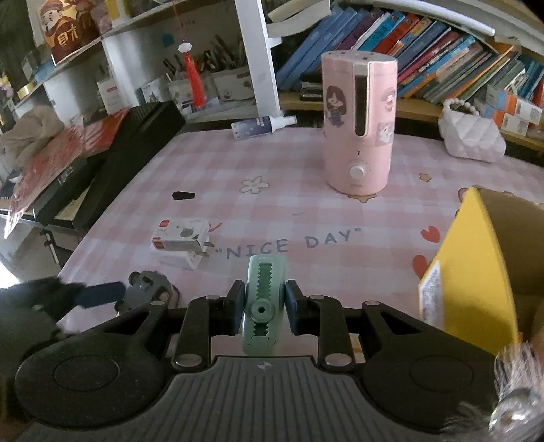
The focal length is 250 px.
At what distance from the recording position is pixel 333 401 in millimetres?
44

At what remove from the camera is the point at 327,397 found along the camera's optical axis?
45mm

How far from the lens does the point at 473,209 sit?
0.113m

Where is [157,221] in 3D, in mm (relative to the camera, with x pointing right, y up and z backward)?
(-143, 7, -324)

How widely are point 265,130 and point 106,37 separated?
52.4 centimetres

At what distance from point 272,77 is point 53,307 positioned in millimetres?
450

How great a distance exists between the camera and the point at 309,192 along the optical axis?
31.3cm

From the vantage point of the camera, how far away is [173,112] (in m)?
0.520

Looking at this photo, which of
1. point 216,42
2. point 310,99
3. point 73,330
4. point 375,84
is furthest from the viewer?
point 216,42

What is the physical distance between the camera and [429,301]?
0.165 meters

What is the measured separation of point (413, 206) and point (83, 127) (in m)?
0.766

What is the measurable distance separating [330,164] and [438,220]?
15.0cm

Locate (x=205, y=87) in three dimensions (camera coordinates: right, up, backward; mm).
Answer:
(-153, 368, -592)

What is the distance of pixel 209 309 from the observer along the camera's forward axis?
0.088 m

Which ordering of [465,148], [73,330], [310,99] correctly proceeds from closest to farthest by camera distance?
[73,330], [465,148], [310,99]

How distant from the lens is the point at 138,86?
59.7 centimetres

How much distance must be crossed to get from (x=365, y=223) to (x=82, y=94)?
1.095 meters

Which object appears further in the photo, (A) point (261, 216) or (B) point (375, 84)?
(A) point (261, 216)

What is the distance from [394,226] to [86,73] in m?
1.160

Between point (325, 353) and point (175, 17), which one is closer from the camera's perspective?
point (325, 353)

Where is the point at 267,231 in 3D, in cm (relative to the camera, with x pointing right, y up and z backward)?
(0.5, -0.6, -27.9)

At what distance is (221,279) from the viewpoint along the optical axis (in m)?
0.244

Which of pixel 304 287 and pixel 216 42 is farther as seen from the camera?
pixel 216 42
